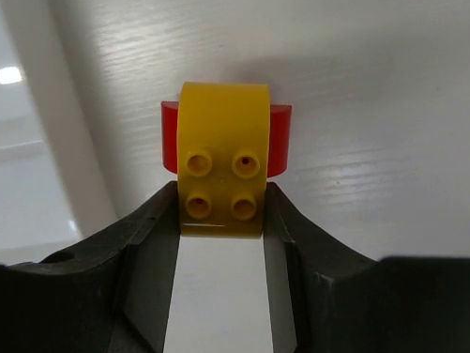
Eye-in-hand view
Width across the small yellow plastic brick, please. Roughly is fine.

3 cm

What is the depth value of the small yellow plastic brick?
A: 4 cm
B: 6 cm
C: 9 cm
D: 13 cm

D

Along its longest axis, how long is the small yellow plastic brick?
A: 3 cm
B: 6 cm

B

